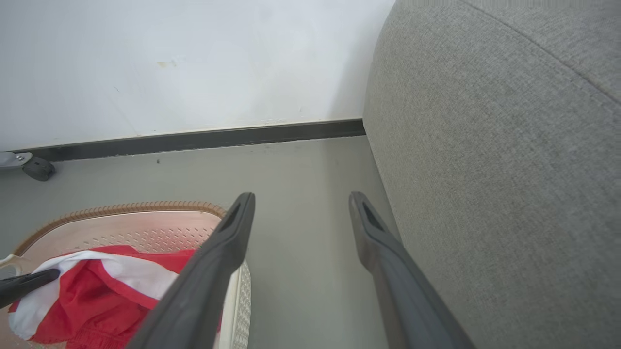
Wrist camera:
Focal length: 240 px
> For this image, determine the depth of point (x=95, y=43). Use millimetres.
405 mm
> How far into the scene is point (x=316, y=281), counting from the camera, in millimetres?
387 mm
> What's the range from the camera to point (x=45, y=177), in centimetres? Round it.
57 cm
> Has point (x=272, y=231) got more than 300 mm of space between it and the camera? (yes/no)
yes
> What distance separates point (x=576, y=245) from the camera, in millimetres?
102 mm
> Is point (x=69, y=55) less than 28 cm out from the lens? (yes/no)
no
